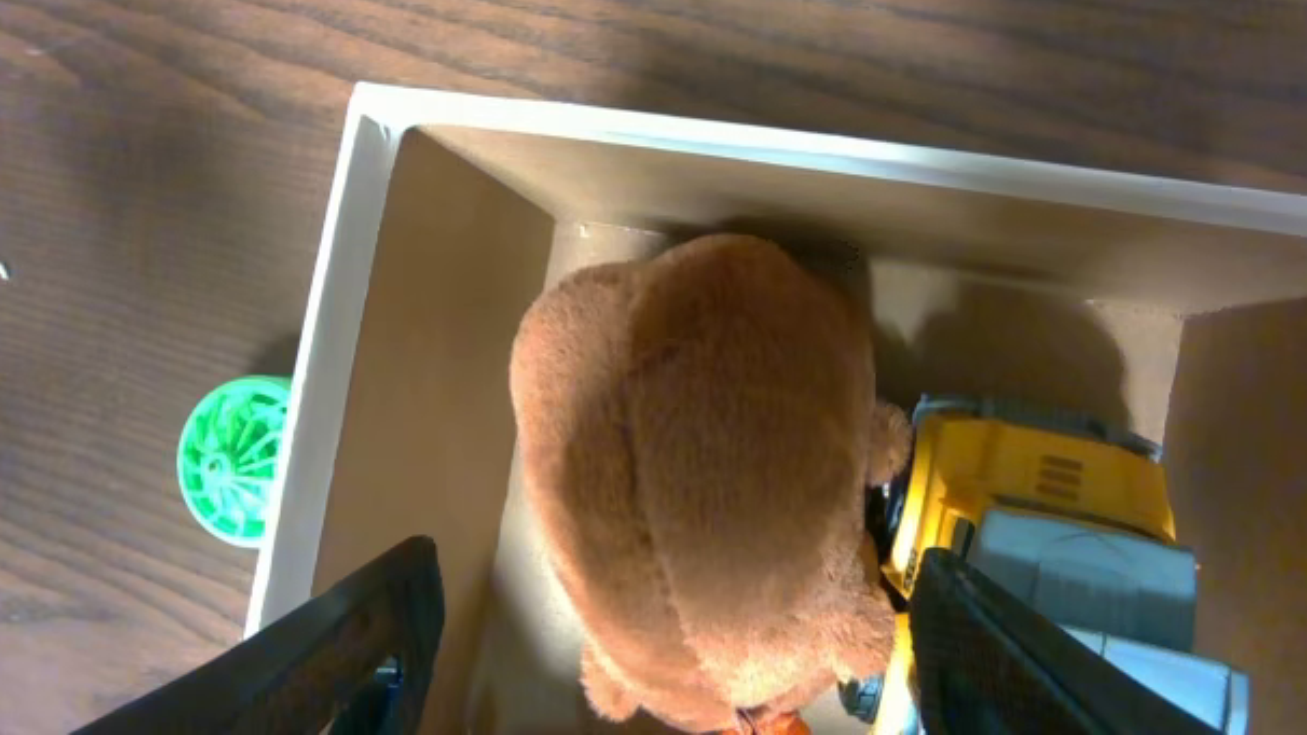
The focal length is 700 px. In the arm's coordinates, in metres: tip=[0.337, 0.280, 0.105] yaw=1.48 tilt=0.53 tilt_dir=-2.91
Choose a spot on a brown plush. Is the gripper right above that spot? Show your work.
Brown plush: at (710, 436)
Spot straight below the gripper: (702, 554)
Gap right in the image: about 0.001 m
Gap up in the image: about 0.021 m
Image right, in the arm's axes = (cos(yaw), sin(yaw)) = (cos(1.48), sin(1.48)) = (0.091, 0.996)
Image up, in the arm's axes = (-sin(yaw), cos(yaw)) = (-0.996, 0.091)
Move = gap right * image right + gap up * image up = 0.001 * (0.091, 0.996) + 0.021 * (-0.996, 0.091) = (-0.021, 0.003) m
Goal = tip + move = (0.337, 0.280) + (-0.021, 0.003) = (0.316, 0.283) m
Distance to move = sqrt((-0.021)^2 + 0.003^2) = 0.021 m
Lined up (within 0.02 m)? 0.021 >= 0.02, so no
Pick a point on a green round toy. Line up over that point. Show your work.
Green round toy: at (231, 434)
Spot straight below the gripper: (702, 554)
Gap right in the image: about -0.150 m
Gap up in the image: about 0.015 m
Image right, in the arm's axes = (cos(yaw), sin(yaw)) = (cos(1.48), sin(1.48)) = (0.091, 0.996)
Image up, in the arm's axes = (-sin(yaw), cos(yaw)) = (-0.996, 0.091)
Move = gap right * image right + gap up * image up = -0.150 * (0.091, 0.996) + 0.015 * (-0.996, 0.091) = (-0.029, -0.148) m
Goal = tip + move = (0.337, 0.280) + (-0.029, -0.148) = (0.308, 0.132) m
Distance to move = sqrt((-0.029)^2 + (-0.148)^2) = 0.151 m
Lined up to begin with (within 0.02 m)? 0.151 >= 0.02, so no
